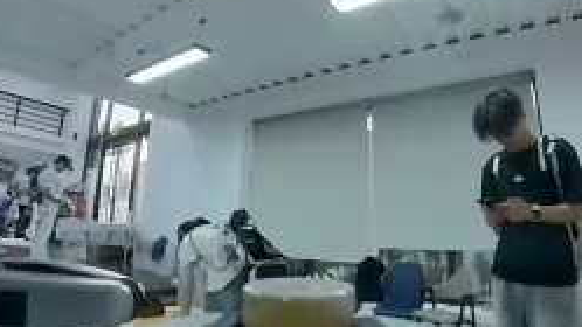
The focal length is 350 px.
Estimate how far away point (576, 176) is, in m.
1.36
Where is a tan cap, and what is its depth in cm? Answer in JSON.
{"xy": [286, 311], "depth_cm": 9.8}
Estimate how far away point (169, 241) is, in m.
5.26
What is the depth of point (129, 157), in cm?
575.7
